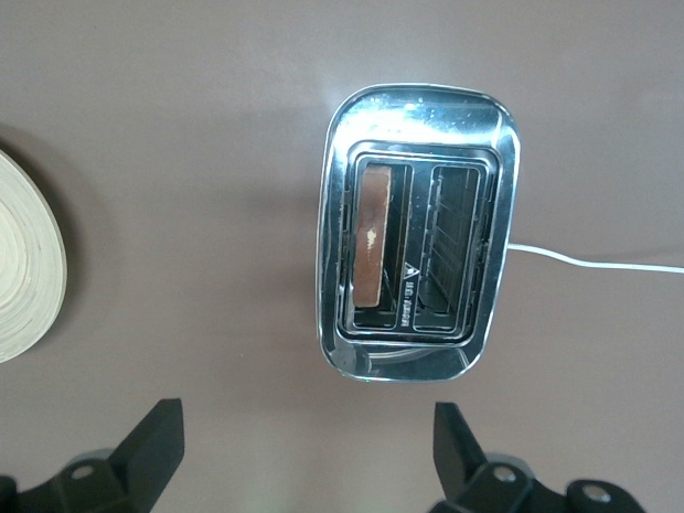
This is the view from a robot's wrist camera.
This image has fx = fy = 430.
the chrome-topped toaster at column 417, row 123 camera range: 0.320 metres
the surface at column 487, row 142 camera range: 0.323 metres
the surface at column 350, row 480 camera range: 0.629 metres
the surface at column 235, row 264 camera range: 0.535 metres
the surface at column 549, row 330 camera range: 0.567 metres
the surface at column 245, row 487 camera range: 0.629 metres
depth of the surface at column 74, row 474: 0.106 metres
